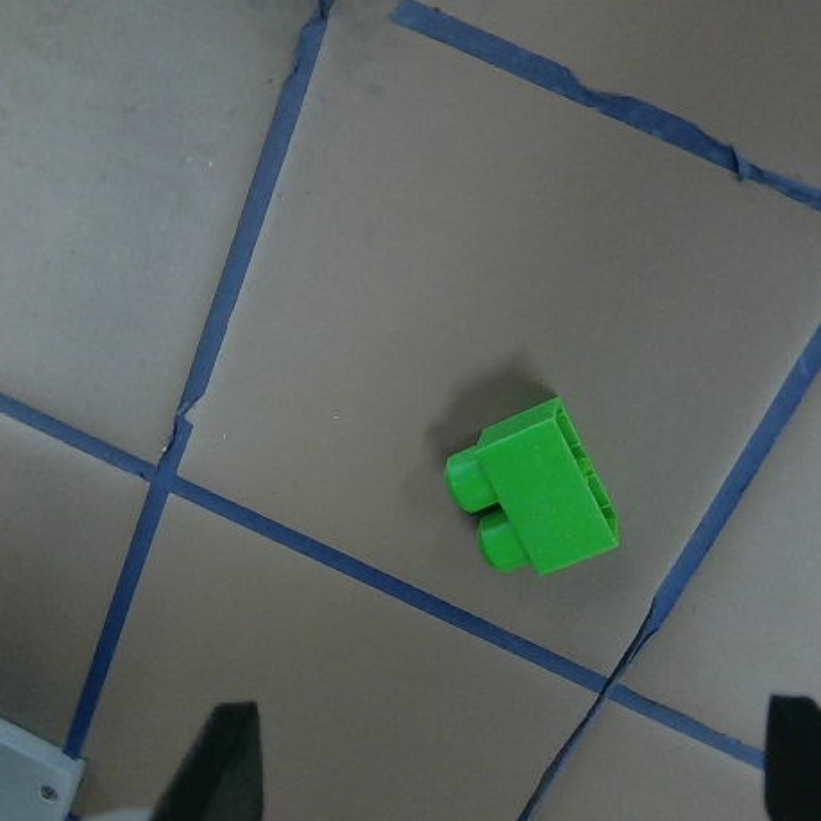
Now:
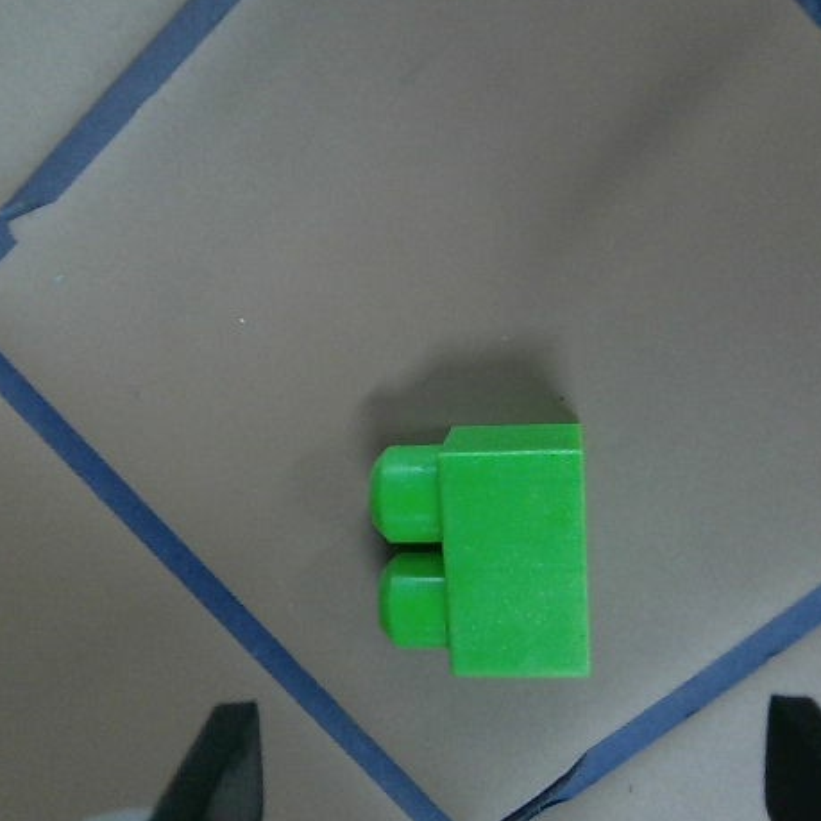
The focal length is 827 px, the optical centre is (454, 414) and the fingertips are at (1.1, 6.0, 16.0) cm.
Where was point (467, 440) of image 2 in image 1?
[490, 436]
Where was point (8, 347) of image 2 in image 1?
[212, 486]
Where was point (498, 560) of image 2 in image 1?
[533, 499]
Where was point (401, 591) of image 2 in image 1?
[490, 539]
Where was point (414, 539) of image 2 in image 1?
[483, 506]
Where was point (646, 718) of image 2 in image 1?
[682, 560]
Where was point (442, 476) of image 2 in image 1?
[482, 463]
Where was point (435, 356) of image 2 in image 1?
[456, 391]
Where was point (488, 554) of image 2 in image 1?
[526, 498]
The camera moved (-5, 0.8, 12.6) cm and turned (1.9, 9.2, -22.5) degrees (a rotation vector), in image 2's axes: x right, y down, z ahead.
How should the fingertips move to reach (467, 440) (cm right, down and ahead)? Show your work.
Same point in image 1: (490, 436)
Lens distortion: small
With the camera's turn undone = (490, 436) rotated by (-1.9, -9.2, 22.5) degrees = (343, 449)
Disparity in x = 343 - 467 = -124 px
Pixels from centre = 343 - 454 = -111 px
Depth = (focal length * move right - pixels from centre * move ahead) / disparity = (827 * (-5) - (-111) * 12.6) / (-124) = (-4135 - (-1398.6)) / (-124) = -2736.4 / (-124) = 22.1 cm
Right of the camera = (x - centre x) * depth / focal length = (467 - 454) * 22.1 / 827 = 0.3 cm
Down from the camera = (y - centre y) * depth / focal length = (440 - 414) * 22.1 / 827 = 0.7 cm
Offset = (right, down, depth) - fingertips = (0.3, 0.7, 22.1) - (1.1, 6.0, 16.0) = (-0.8, -5.3, 6.1) cm
Between the fingers? no
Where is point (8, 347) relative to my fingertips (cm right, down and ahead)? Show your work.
Same point in image 1: (212, 486)
Lens distortion: small
With the camera's turn undone = (212, 486) rotated by (-1.9, -9.2, 22.5) degrees = (47, 387)
Disparity in y = 387 - 347 = 40 px
Pixels from centre = 387 - 414 = -27 px
Depth = (focal length * move down - pixels from centre * move ahead) / disparity = (827 * 0.8 - (-27) * 12.6) / 40 = (661.6 - (-340.2)) / 40 = 1001.8 / 40 = 25.0 cm
Right of the camera = (x - centre x) * depth / focal length = (8 - 454) * 25.0 / 827 = -13.5 cm
Down from the camera = (y - centre y) * depth / focal length = (347 - 414) * 25.0 / 827 = -2.0 cm
Offset = (right, down, depth) - fingertips = (-13.5, -2.0, 25.0) - (1.1, 6.0, 16.0) = (-14.6, -8.0, 9.0) cm
Between the fingers? no
